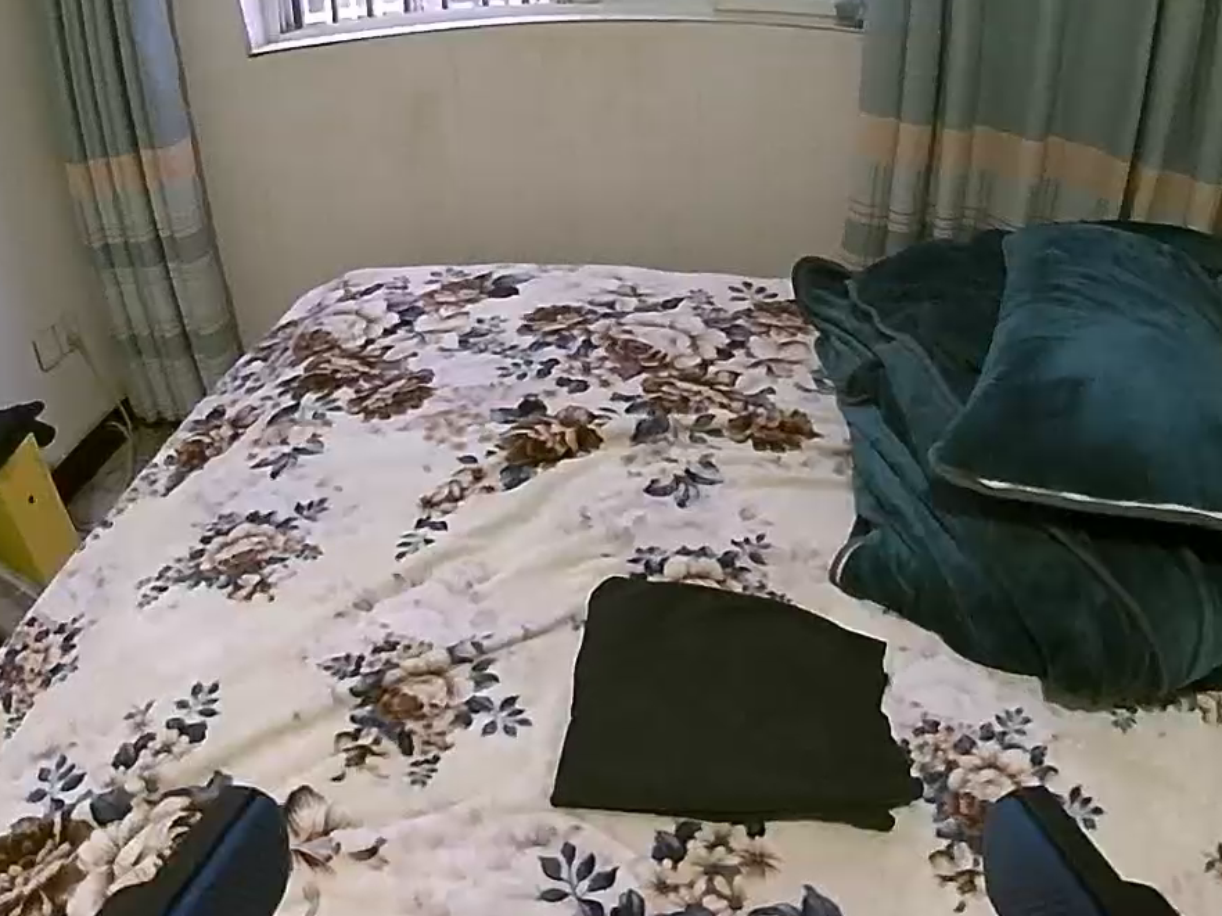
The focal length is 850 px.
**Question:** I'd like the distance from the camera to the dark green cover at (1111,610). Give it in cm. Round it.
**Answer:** That's 75 centimetres.

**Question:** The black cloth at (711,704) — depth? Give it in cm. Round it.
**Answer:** Maybe 81 centimetres.

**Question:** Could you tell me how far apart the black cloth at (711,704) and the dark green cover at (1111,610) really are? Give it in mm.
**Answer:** That's roughly 415 millimetres.

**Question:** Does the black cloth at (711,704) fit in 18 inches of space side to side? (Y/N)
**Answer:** Y

